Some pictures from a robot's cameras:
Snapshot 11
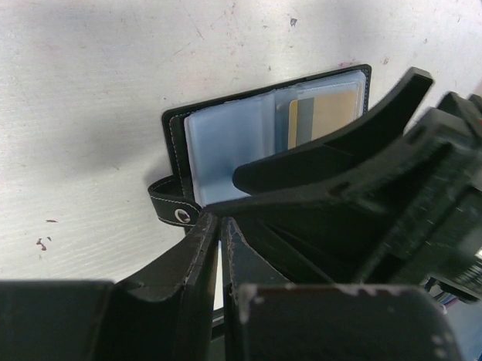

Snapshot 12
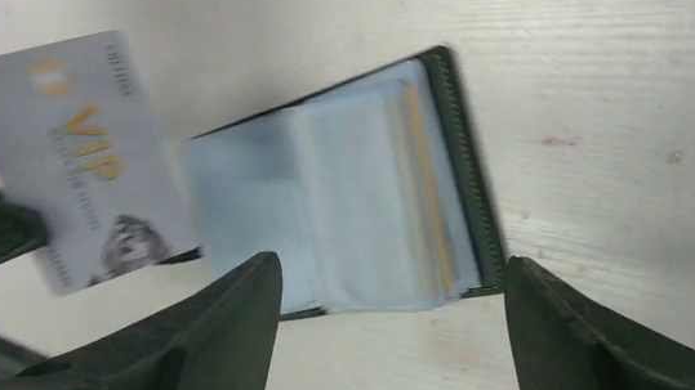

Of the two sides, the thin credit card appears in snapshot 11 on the right.
